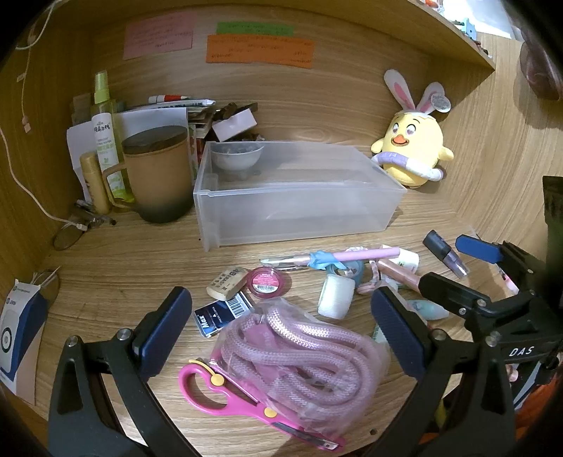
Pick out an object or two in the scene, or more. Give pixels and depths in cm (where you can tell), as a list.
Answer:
- eraser (227, 281): 19.0 cm
- brown lidded mug (158, 175): 22.1 cm
- clear plastic bin (299, 214)
- bagged pink rope (299, 352)
- yellow plush chick (412, 147): 36.4 cm
- small white bowl (238, 156): 33.5 cm

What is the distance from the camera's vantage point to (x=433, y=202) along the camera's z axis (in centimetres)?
39.9

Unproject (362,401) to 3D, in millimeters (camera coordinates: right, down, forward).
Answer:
(50, 108, 94)

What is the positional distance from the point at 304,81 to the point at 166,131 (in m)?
0.30

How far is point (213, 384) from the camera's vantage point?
0.399ft

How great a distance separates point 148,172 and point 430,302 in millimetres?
349

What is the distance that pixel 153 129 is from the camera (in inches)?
9.44

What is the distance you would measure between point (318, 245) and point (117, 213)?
12.16 inches

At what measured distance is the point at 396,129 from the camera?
1.293 feet

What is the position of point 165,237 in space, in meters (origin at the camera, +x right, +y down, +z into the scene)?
(-0.147, 0.013, 0.246)

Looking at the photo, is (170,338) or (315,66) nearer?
(170,338)

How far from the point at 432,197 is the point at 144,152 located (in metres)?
0.56

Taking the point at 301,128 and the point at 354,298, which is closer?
the point at 354,298

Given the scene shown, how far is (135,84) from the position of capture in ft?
0.93

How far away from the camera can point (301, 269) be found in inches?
9.08

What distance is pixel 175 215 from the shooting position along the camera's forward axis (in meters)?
0.27

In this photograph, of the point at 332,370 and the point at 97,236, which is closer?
the point at 332,370

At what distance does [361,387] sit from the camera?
0.337ft
